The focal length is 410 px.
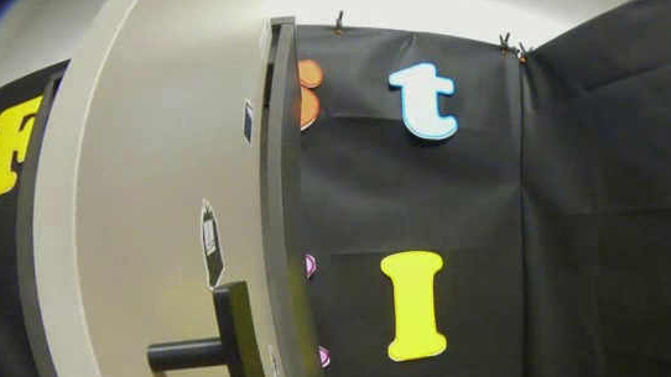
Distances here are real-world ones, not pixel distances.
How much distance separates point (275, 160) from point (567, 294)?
31.80 inches

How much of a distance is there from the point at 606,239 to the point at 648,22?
59.8 cm

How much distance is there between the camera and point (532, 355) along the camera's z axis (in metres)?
0.928

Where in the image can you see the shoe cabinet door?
(145, 251)

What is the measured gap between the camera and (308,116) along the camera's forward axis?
1046 mm

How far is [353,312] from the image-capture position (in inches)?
37.38

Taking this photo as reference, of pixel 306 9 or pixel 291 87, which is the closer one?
pixel 291 87

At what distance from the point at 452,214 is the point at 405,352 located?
0.429m

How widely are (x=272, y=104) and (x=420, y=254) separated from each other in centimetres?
68.8

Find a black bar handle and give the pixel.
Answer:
[214,357]

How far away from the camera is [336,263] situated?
973 millimetres

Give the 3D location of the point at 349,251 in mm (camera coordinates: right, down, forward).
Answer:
(34, 174, 981)

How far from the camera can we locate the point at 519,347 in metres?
0.944

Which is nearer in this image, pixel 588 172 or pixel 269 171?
pixel 269 171

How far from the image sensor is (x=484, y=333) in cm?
95.1

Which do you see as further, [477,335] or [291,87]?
[477,335]

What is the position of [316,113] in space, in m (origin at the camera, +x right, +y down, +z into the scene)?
(-0.060, -0.224, 1.049)

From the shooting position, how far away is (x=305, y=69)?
3.530 ft

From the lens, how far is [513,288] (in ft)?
3.227
